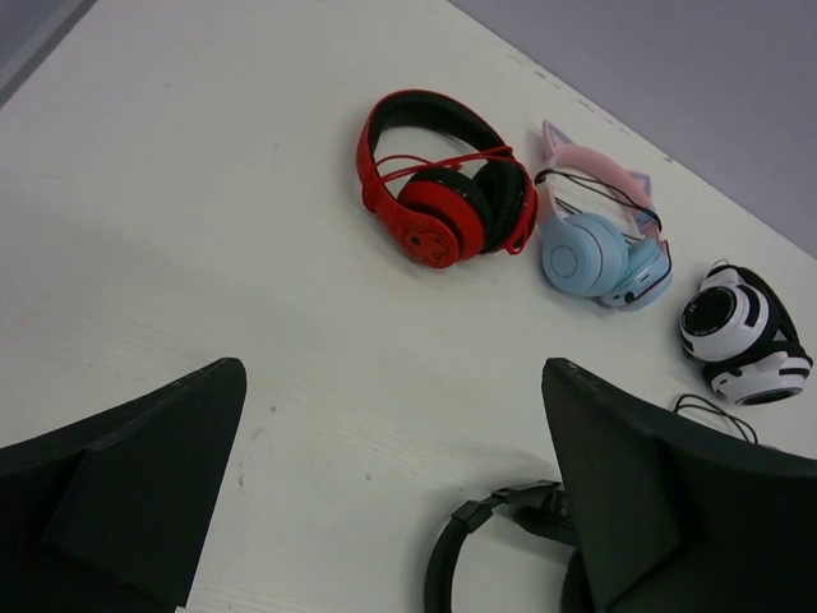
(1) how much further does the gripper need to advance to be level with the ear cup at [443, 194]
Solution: 24.7 centimetres
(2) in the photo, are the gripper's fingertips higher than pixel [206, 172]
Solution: no
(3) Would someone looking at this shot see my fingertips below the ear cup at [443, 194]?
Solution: yes
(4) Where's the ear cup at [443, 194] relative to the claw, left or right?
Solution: right
